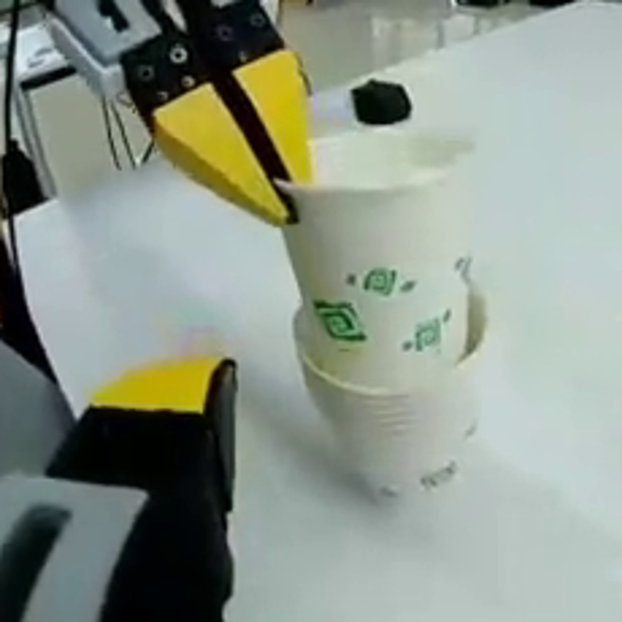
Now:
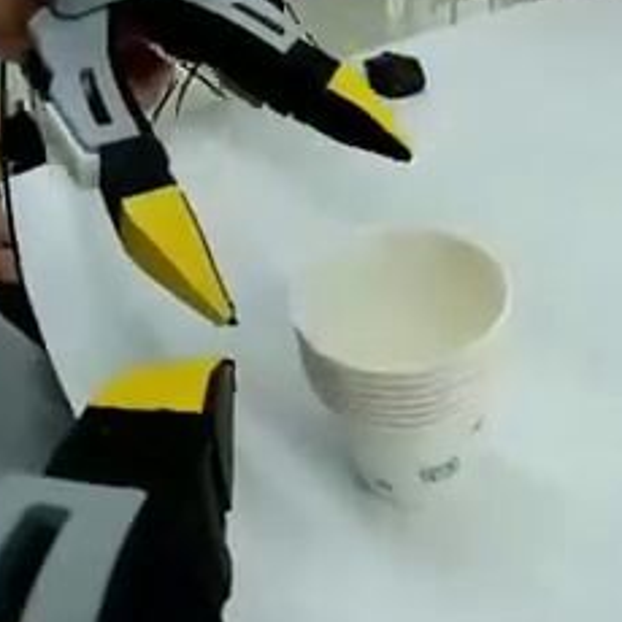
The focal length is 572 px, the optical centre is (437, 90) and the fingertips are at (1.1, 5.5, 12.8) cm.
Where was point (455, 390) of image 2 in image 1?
[449, 396]
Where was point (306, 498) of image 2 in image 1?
[307, 503]
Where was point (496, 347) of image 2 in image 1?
[488, 354]
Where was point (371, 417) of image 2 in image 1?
[370, 424]
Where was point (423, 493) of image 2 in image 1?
[422, 498]
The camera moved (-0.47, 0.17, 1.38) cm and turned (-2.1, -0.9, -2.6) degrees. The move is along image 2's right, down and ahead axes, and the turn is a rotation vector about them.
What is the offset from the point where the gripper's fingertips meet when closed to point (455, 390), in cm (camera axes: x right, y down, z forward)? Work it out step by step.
Match in image 1: (449, 396)
Lens distortion: too large to triangulate
Depth by eye ~ 16.5 cm
Right of the camera ~ 0.6 cm
Down from the camera ~ 9.6 cm
From the fingertips = (right, down, depth) - fingertips = (0.6, 9.6, 16.5) - (1.1, 5.5, 12.8) = (-0.5, 4.1, 3.7) cm
Between the fingers? no
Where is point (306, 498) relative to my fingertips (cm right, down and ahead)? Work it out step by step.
Match in image 1: (307, 503)
Lens distortion: too large to triangulate
Depth by eye ~ 20.3 cm
Right of the camera ~ -5.9 cm
Down from the camera ~ 18.3 cm
From the fingertips = (right, down, depth) - fingertips = (-5.9, 18.3, 20.3) - (1.1, 5.5, 12.8) = (-7.0, 12.8, 7.5) cm
Between the fingers? no
